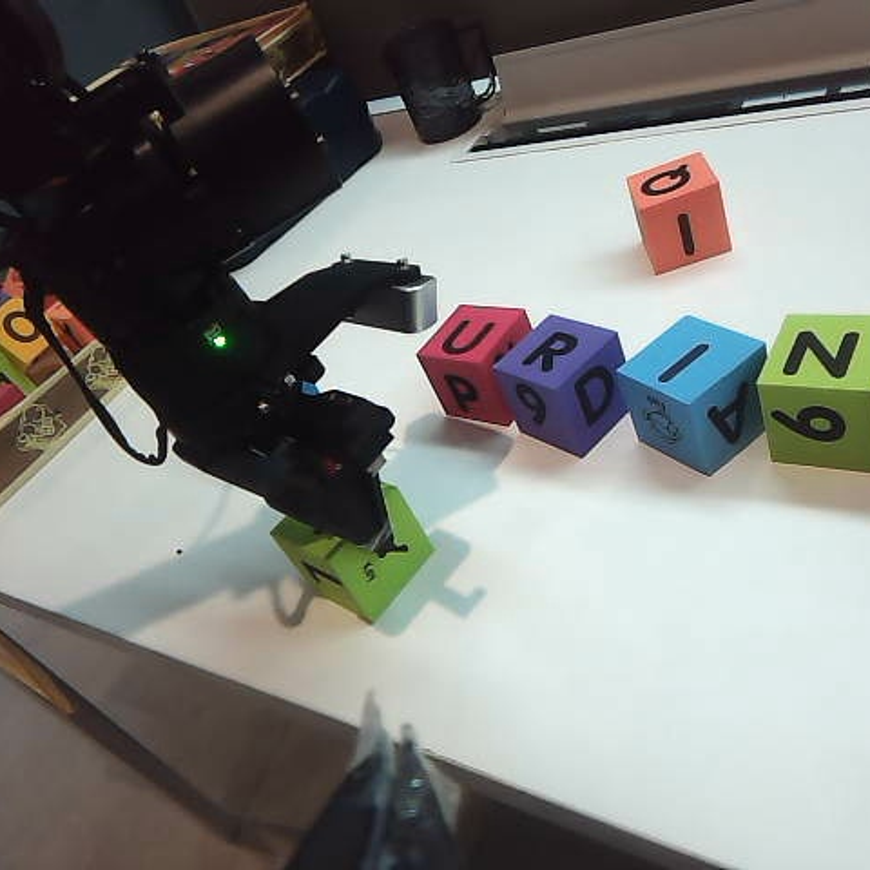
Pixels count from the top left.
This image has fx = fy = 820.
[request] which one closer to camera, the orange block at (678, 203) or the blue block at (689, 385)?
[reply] blue block
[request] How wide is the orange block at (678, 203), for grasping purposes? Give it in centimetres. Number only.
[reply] 5.1
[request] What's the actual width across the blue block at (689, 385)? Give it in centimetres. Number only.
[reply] 7.9
